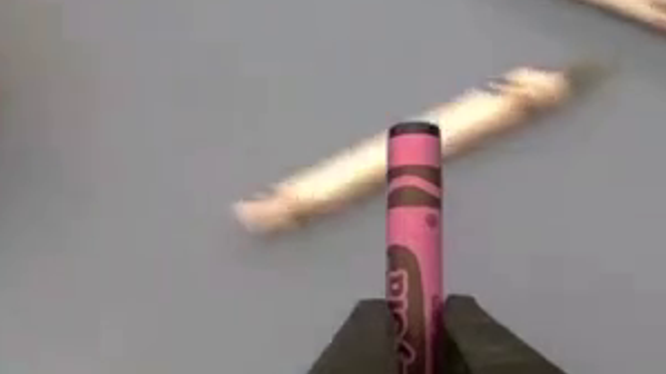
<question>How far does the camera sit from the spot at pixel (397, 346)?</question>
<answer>8.9 centimetres</answer>
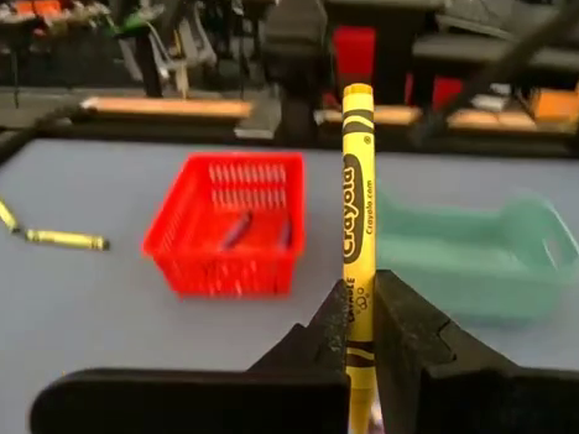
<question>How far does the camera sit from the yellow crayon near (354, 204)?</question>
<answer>10.1 centimetres</answer>
